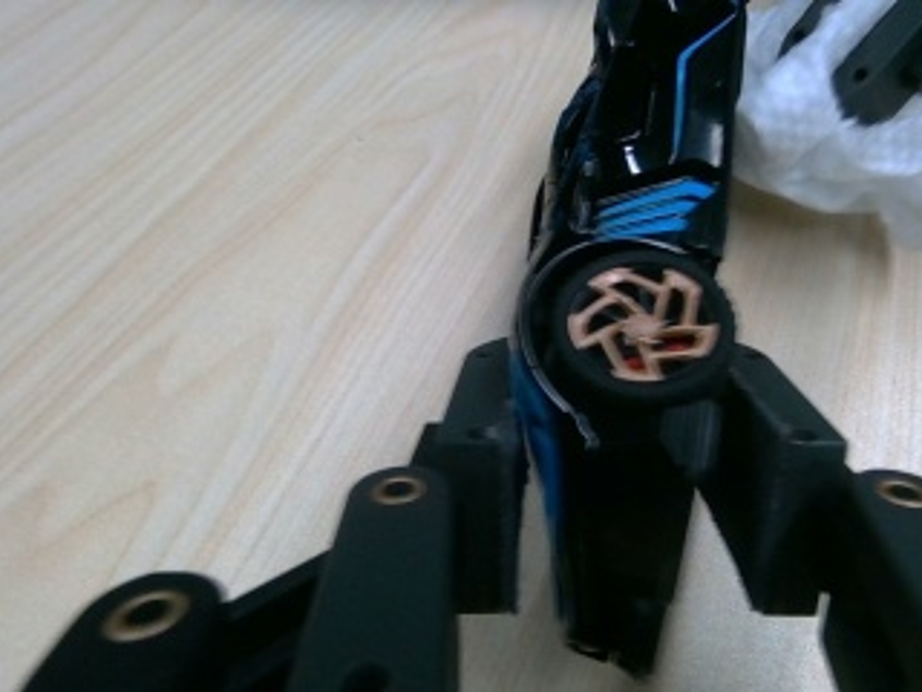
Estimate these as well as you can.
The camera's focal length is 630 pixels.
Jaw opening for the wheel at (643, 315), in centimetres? 2.3 cm
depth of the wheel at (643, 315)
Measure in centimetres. I'd say 8.0 cm.
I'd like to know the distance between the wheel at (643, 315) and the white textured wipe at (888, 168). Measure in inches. The distance is about 3.2 in.
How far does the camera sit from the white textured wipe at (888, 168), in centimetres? I'd estimate 12.8 cm.
